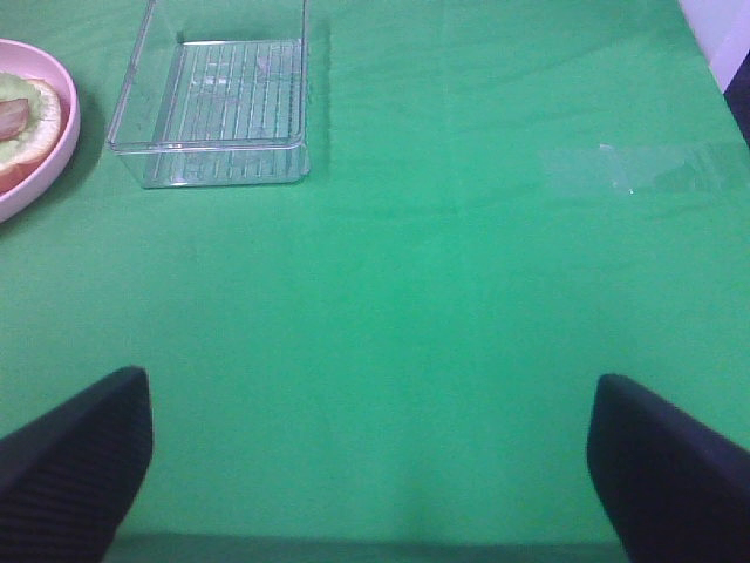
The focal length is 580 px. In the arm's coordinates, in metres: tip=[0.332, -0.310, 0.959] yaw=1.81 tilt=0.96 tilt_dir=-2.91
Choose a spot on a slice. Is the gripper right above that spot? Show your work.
Slice: at (25, 151)
Spot straight below the gripper: (363, 562)
Gap right in the image: about -0.241 m
Gap up in the image: about 0.264 m
Image right, in the arm's axes = (cos(yaw), sin(yaw)) = (cos(1.81), sin(1.81)) = (-0.237, 0.972)
Image up, in the arm's axes = (-sin(yaw), cos(yaw)) = (-0.972, -0.237)
Move = gap right * image right + gap up * image up = -0.241 * (-0.237, 0.972) + 0.264 * (-0.972, -0.237) = (-0.199, -0.297) m
Target = tip + move = (0.332, -0.310) + (-0.199, -0.297) = (0.133, -0.607) m
Length of the move = sqrt((-0.199)^2 + (-0.297)^2) = 0.358 m
Lined up (within 0.02 m)? 0.358 >= 0.02, so no
